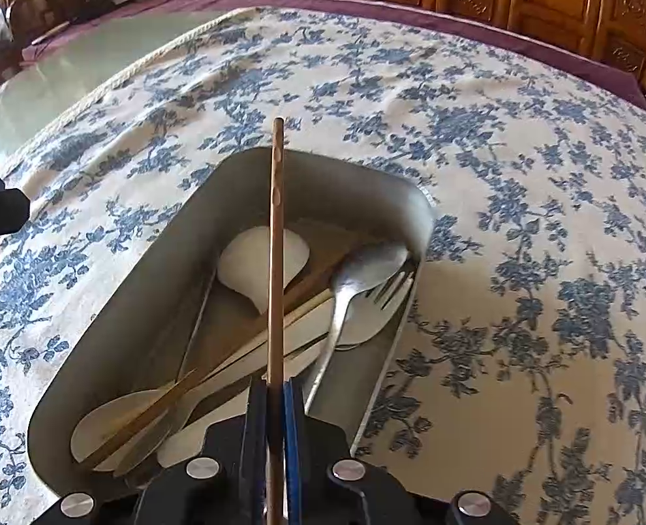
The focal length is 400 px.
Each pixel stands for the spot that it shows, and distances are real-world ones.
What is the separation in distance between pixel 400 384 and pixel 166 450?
0.385ft

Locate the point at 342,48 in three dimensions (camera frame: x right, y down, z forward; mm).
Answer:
(32, -278, 472)

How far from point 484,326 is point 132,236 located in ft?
0.777

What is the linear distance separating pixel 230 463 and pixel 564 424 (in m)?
0.186

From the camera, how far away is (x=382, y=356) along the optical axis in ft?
0.665

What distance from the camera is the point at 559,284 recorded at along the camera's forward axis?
23.5 cm

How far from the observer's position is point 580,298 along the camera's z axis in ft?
0.744

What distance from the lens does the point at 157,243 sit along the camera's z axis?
183 millimetres

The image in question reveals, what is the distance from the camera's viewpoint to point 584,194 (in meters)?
0.296

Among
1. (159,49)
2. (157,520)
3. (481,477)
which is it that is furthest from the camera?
(159,49)

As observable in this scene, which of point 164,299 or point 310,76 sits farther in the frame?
point 310,76

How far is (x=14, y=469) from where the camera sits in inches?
5.94

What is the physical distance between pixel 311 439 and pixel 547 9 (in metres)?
1.276

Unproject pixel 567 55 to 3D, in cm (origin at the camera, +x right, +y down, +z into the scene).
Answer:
(68.7, -57.3, 84.8)

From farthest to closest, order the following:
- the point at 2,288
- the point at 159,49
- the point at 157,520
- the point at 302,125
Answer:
the point at 159,49
the point at 302,125
the point at 2,288
the point at 157,520

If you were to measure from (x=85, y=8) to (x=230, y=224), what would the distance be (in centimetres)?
173.8

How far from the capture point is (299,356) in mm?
190

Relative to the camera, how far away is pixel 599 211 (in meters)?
0.279

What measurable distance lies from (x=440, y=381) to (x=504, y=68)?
18.07 inches

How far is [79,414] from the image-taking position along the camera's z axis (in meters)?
0.150

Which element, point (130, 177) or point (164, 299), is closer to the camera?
point (164, 299)

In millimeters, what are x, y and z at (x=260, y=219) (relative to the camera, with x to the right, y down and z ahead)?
(-41, -29, 261)

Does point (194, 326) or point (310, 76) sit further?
point (310, 76)
